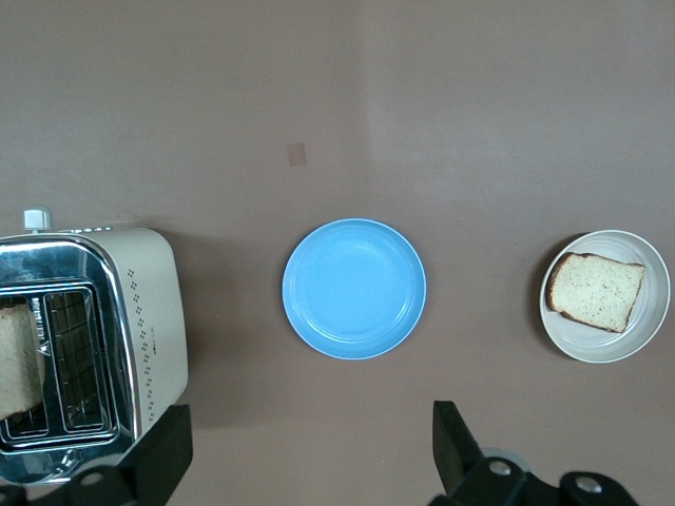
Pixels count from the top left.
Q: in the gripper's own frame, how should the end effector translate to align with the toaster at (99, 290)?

0.221 m to the left, then 0.011 m up.

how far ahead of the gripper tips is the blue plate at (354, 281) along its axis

0.416 m.

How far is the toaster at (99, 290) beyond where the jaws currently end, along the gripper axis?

0.225 m.

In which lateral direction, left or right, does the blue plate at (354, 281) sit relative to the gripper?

Right.

